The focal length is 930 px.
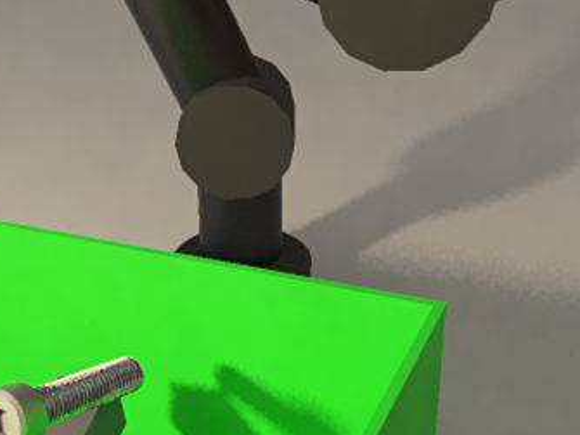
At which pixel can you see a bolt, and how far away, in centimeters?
(33, 409), 40.6 centimeters

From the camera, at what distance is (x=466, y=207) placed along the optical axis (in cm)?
103.1

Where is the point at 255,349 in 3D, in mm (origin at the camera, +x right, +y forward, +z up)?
(-20, 533, -76)

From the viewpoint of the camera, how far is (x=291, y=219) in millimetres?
1002

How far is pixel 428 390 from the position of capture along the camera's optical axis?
0.473 m

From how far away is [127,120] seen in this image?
1324 mm

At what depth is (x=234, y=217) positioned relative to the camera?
0.792 metres

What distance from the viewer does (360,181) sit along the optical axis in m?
1.103

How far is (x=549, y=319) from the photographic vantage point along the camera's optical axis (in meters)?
0.807

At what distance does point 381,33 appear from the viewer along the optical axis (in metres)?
0.507
